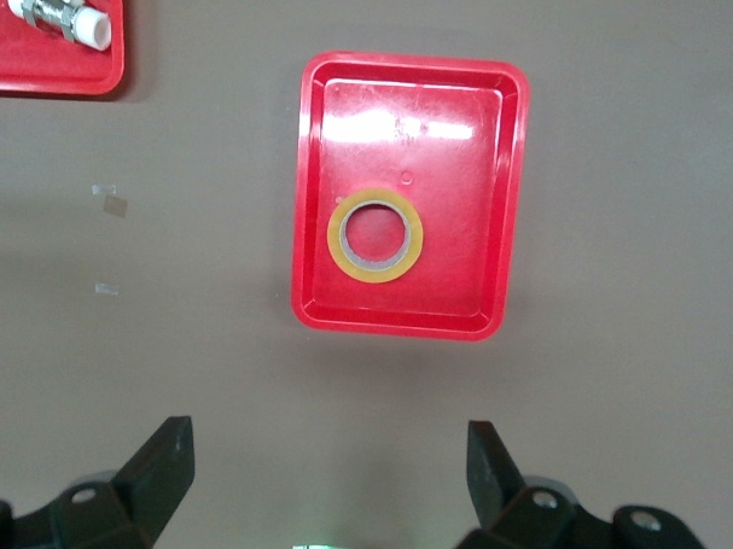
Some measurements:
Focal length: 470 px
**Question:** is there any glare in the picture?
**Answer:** yes, near the top of the middle tray

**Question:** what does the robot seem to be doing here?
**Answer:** maybe picking up or placing a roll of tape

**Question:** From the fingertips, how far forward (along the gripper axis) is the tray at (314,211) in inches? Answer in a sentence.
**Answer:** Counting only the direction the gripper points, the tray at (314,211) is ahead of the jaw tips by 17.0 inches.

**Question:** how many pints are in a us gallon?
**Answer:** 8 pints

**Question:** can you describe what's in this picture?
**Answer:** a yellow roll of tape sits in a red tray on a grey surface, with part of another red tray in the top left corner and two black gripper fingers at the bottom.

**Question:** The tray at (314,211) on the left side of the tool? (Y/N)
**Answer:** Y.

